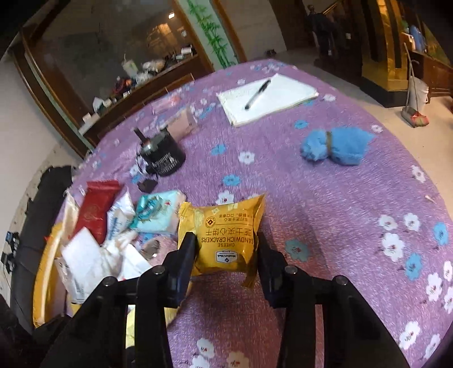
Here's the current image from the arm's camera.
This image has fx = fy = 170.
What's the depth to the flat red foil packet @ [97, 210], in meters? 0.247 m
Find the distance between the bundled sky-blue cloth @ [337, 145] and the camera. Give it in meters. 0.151 m
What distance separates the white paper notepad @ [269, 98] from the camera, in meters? 0.283 m
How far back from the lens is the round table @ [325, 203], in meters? 0.139 m
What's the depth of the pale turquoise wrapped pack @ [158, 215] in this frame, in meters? 0.192 m
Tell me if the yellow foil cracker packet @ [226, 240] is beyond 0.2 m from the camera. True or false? False
